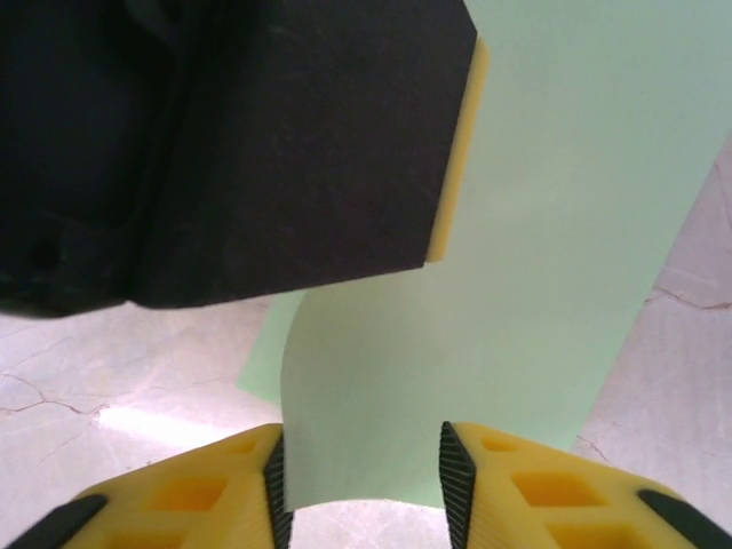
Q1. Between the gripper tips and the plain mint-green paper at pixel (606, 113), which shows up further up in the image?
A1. The plain mint-green paper at pixel (606, 113) is further up in the image.

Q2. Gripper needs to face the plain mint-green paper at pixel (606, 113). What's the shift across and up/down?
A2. The offset is 2.8 in right and 2.3 in up.

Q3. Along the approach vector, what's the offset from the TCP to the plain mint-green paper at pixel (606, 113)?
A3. Around 2.8 in to go.

